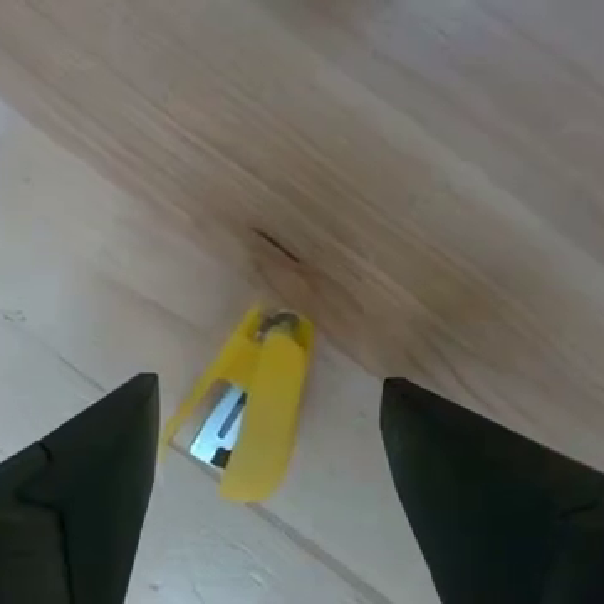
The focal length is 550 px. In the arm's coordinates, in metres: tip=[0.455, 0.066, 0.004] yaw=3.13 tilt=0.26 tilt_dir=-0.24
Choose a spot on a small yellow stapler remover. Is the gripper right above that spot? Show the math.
Small yellow stapler remover: at (244, 442)
Where the gripper would land: (277, 394)
Offset right in the picture ≈ -0.006 m
Offset up in the picture ≈ -0.010 m
Picture right, in the arm's axes = (cos(yaw), sin(yaw)) = (cos(3.13), sin(3.13)) = (-1.000, 0.012)
Picture up, in the arm's axes = (-sin(yaw), cos(yaw)) = (-0.012, -1.000)
Move = offset right · picture right + offset up · picture up = -0.006 · (-1.000, 0.012) + (-0.010) · (-0.012, -1.000) = (0.006, 0.010) m
New position = tip + move = (0.455, 0.066) + (0.006, 0.010) = (0.461, 0.076) m
Length of the move = √(0.006² + 0.010²) = 0.012 m
Lined up (within 0.02 m)? 0.012 < 0.02, so yes
